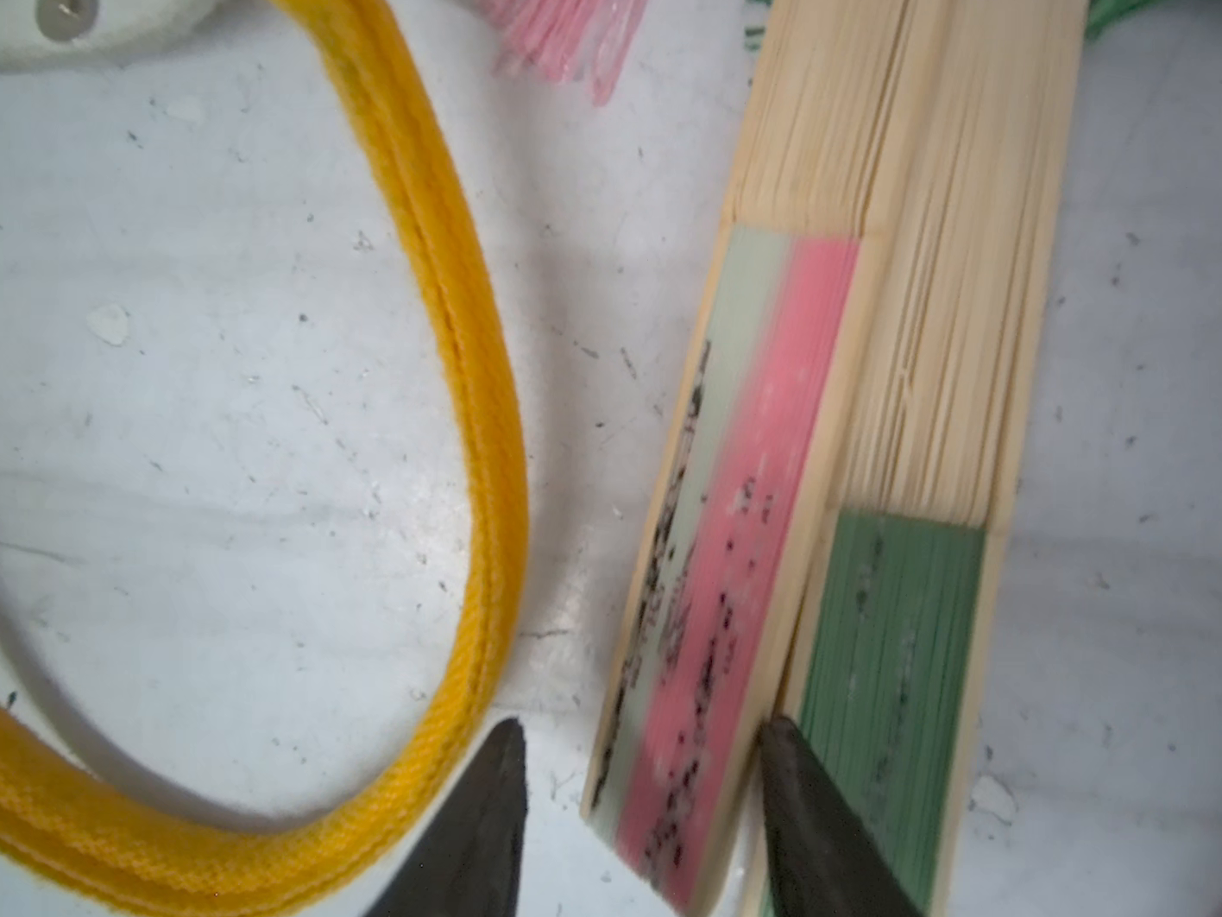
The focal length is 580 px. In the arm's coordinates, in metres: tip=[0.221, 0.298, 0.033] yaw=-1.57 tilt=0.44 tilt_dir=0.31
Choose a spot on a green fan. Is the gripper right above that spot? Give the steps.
Green fan: pixel (896, 618)
Where the gripper would land: (651, 750)
Gap right in the image ~ 0.038 m
Gap up in the image ~ 0.022 m
Image right, in the arm's axes = (cos(yaw), sin(yaw)) = (cos(-1.57), sin(-1.57)) = (0.001, -1.000)
Image up, in the arm's axes = (-sin(yaw), cos(yaw)) = (1.000, 0.001)
Move = gap right * image right + gap up * image up = 0.038 * (0.001, -1.000) + 0.022 * (1.000, 0.001) = (0.022, -0.038) m
Target = tip + move = (0.221, 0.298) + (0.022, -0.038) = (0.243, 0.260) m
Length of the move = sqrt(0.022**2 + (-0.038)**2) = 0.044 m
Lined up (within 0.02 m)? 0.044 >= 0.02, so no
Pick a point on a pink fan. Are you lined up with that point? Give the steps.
Pink fan: pixel (733, 529)
Where the gripper would land: (651, 750)
Gap right in the image ~ 0.013 m
Gap up in the image ~ 0.035 m
Image right, in the arm's axes = (cos(yaw), sin(yaw)) = (cos(-1.57), sin(-1.57)) = (0.001, -1.000)
Image up, in the arm's axes = (-sin(yaw), cos(yaw)) = (1.000, 0.001)
Move = gap right * image right + gap up * image up = 0.013 * (0.001, -1.000) + 0.035 * (1.000, 0.001) = (0.035, -0.013) m
Target = tip + move = (0.221, 0.298) + (0.035, -0.013) = (0.256, 0.285) m
Length of the move = sqrt(0.035**2 + (-0.013)**2) = 0.037 m
Lined up (within 0.02 m)? 0.037 >= 0.02, so no
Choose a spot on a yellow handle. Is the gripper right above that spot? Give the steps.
Yellow handle: pixel (466, 350)
Where the gripper would land: (651, 750)
Gap right in the image ~ -0.032 m
Gap up in the image ~ 0.061 m
Image right, in the arm's axes = (cos(yaw), sin(yaw)) = (cos(-1.57), sin(-1.57)) = (0.001, -1.000)
Image up, in the arm's axes = (-sin(yaw), cos(yaw)) = (1.000, 0.001)
Move = gap right * image right + gap up * image up = -0.032 * (0.001, -1.000) + 0.061 * (1.000, 0.001) = (0.061, 0.032) m
Target = tip + move = (0.221, 0.298) + (0.061, 0.032) = (0.282, 0.330) m
Length of the move = sqrt(0.061**2 + 0.032**2) = 0.069 m
Lined up (within 0.02 m)? 0.069 >= 0.02, so no
